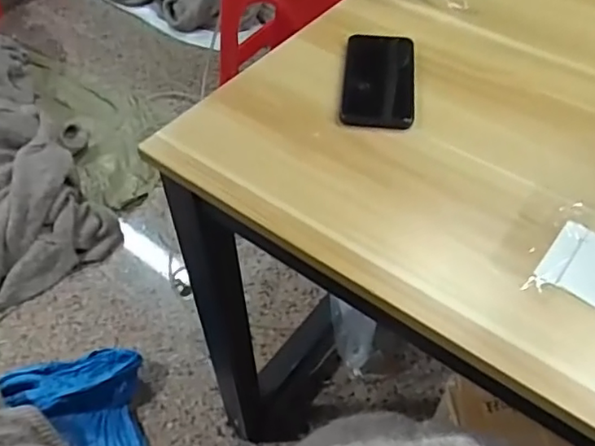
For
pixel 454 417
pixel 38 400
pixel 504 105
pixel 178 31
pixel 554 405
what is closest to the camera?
pixel 554 405

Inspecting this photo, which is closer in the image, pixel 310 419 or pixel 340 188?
pixel 340 188

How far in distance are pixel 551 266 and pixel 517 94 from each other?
232 millimetres

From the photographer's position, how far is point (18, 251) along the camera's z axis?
1291 mm

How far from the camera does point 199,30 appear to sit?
1881 mm

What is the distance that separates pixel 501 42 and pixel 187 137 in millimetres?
384

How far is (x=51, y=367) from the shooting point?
1.177m

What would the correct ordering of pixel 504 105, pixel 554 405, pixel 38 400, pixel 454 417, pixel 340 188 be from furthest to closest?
1. pixel 38 400
2. pixel 454 417
3. pixel 504 105
4. pixel 340 188
5. pixel 554 405

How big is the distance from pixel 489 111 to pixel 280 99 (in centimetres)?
22.7

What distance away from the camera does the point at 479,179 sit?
0.567 metres

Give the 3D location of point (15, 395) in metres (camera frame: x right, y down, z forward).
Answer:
(-0.526, 0.323, 1.097)

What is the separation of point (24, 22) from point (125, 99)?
0.587 metres

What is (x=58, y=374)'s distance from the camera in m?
1.156

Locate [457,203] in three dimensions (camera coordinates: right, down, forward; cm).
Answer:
(14.9, -1.8, 55.1)

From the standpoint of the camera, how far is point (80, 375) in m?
1.152

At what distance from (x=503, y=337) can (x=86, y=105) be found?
1489 mm

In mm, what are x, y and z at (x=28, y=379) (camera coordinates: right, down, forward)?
(-520, 303, 1138)

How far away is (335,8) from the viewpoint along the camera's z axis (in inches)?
28.95

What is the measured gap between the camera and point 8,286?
4.212 feet

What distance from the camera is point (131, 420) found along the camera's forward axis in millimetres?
1113

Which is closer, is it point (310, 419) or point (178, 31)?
point (310, 419)

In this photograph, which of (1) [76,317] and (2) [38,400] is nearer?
(2) [38,400]

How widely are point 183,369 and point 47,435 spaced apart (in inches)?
13.74
